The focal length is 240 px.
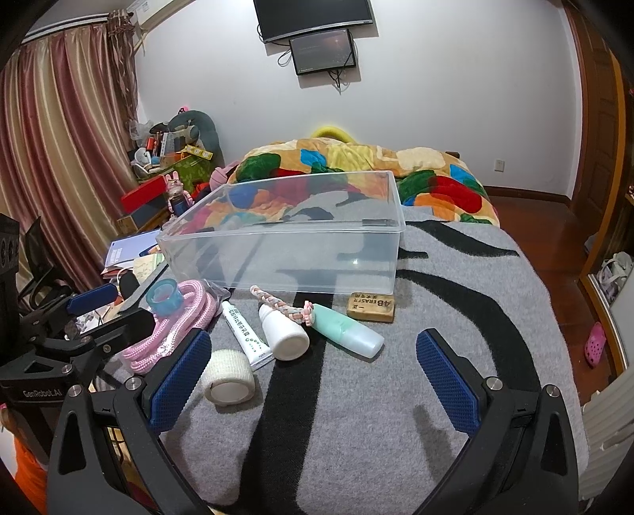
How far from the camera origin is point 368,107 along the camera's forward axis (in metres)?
1.388

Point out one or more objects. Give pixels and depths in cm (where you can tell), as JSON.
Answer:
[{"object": "clear plastic box", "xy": [277, 253]}, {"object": "white bottle", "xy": [283, 331], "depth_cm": 17.0}, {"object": "pink-and-white braided band", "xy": [277, 303]}, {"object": "mint-green bottle", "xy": [349, 331], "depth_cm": 17.8}, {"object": "white bandage roll", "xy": [229, 380], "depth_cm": 13.6}, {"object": "brown eraser block", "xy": [371, 307], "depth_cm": 19.8}]

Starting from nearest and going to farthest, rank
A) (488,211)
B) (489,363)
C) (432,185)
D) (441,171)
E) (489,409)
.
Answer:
1. (489,409)
2. (489,363)
3. (488,211)
4. (432,185)
5. (441,171)

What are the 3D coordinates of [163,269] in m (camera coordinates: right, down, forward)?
(-0.227, 0.010, 0.327)

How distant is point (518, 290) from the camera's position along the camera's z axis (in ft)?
0.588

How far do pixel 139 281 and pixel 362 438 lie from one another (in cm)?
83.5

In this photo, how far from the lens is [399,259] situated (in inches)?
10.06

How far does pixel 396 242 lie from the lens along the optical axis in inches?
7.24

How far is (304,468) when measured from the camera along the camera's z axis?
10.9 centimetres

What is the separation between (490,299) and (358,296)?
0.128m

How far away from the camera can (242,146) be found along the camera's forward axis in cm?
173.2

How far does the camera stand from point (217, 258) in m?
0.239

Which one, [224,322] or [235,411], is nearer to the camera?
[235,411]

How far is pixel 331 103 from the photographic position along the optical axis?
1.416 meters

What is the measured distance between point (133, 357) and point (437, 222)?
39.8 centimetres

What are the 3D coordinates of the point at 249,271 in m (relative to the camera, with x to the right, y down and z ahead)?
(-0.063, 0.008, 0.241)

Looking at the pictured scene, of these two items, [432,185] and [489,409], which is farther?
[432,185]

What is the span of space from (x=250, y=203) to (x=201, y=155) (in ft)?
5.182
